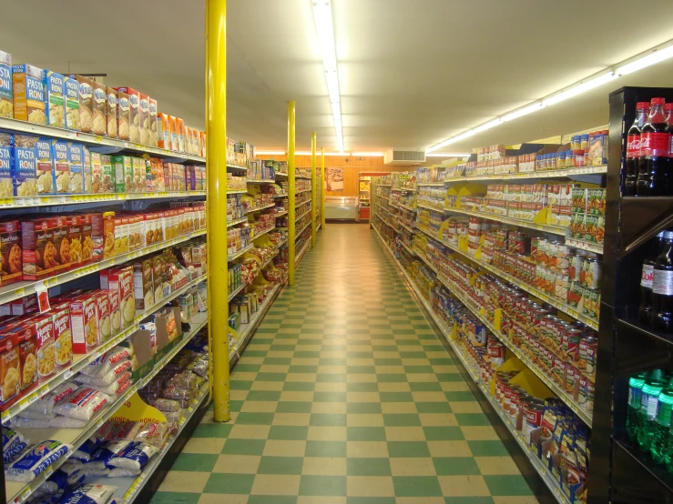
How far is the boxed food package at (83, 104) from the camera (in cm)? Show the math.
Endpoints: (83, 76), (89, 132)
Real size ≈ 28.7 cm
Size in pixels = √((89 − 83)² + (132 − 76)²) = 56 px
Focal length ≈ 470 px
Distance = focal length × real size / size in pixels = 470 × 28.7 / 56 = 240.9 cm
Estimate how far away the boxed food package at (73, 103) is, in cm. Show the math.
Endpoints: (71, 76), (72, 130)
Real size ≈ 25.9 cm
Size in pixels = √((72 − 71)² + (130 − 76)²) = 54 px
Distance = focal length × real size / size in pixels = 470 × 25.9 / 54 = 225.4 cm
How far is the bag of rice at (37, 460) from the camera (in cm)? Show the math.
Endpoints: (7, 480), (60, 441)
Real size ≈ 27.7 cm
Size in pixels = √((60 − 7)² + (480 − 441)²) = 66 px
Distance = focal length × real size / size in pixels = 470 × 27.7 / 66 = 197.3 cm
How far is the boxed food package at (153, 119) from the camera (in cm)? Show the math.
Endpoints: (153, 98), (153, 146)
Real size ≈ 33.1 cm
Size in pixels = 146 − 98 = 48 px
Distance = focal length × real size / size in pixels = 470 × 33.1 / 48 = 324.1 cm
